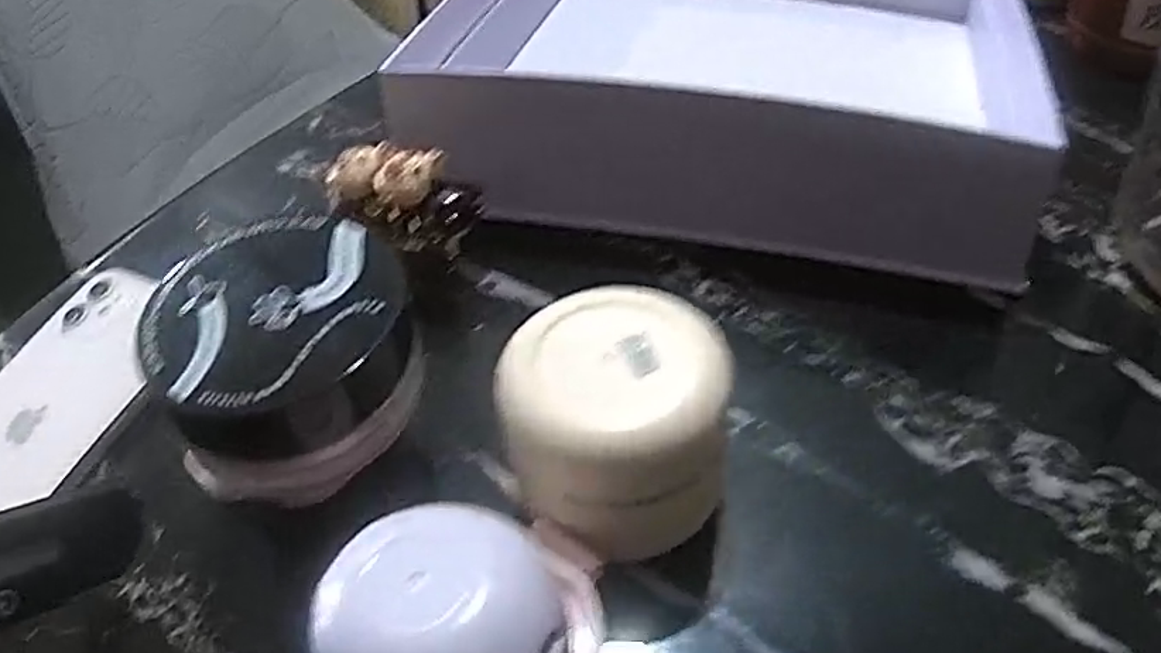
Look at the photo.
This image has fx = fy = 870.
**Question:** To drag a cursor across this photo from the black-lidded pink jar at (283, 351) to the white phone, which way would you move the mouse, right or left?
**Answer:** left

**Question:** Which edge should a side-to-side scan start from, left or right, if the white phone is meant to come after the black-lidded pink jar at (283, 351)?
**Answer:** right

